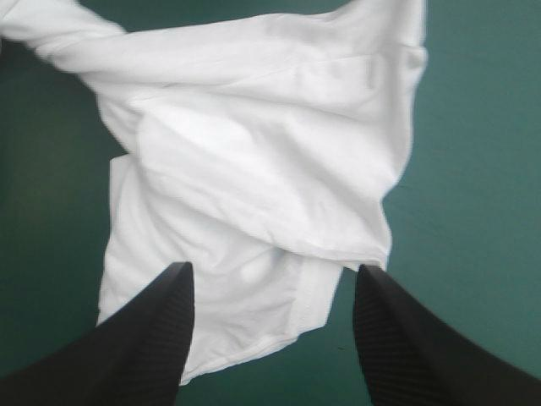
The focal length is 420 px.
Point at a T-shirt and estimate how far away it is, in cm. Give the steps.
Location: (254, 151)
Edge pixels: (213, 24), (213, 371)
Apparent size = 371 − 24 = 347 px
Physical size ≈ 24.4 cm
Depth = focal length × physical size / apparent size = 420 × 24.4 / 347 = 29.5 cm
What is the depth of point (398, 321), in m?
0.087
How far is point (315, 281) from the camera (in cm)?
29.5
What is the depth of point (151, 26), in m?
0.314
